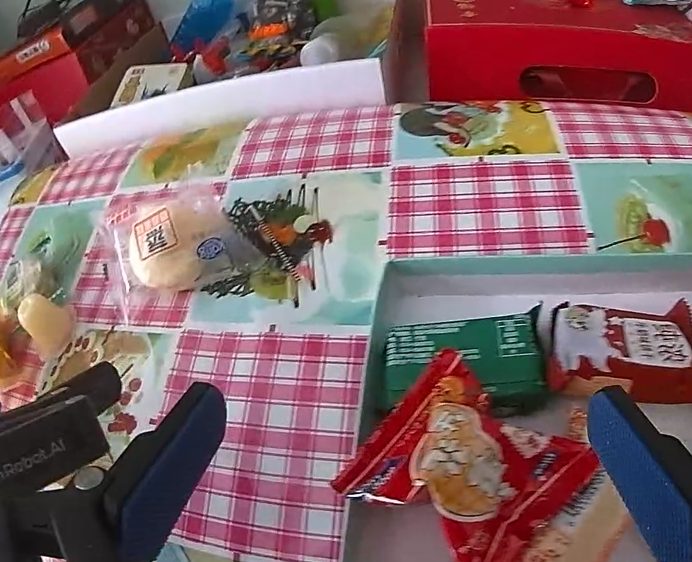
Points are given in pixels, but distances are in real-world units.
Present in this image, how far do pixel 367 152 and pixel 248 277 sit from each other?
0.405 feet

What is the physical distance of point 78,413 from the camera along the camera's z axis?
0.112m

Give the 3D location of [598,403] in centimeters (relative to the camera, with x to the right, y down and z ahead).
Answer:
(6.3, 3.2, 9.4)

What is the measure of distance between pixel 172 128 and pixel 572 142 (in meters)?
0.371

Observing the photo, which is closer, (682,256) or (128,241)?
(682,256)

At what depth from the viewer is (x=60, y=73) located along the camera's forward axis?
0.483m

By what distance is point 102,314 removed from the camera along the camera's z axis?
28.4 centimetres

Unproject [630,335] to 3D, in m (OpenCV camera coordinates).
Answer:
(0.127, 0.026, 0.166)

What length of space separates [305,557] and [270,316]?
0.137 metres

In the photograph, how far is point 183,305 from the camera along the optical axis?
0.896 ft

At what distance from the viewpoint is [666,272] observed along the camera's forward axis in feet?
0.630

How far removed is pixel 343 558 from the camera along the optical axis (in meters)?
0.147

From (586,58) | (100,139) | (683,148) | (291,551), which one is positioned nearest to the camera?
(291,551)

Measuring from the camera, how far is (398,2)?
46.0 centimetres

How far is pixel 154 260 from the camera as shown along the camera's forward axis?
250 mm

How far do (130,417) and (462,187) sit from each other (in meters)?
0.256

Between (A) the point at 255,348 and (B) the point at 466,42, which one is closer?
(A) the point at 255,348
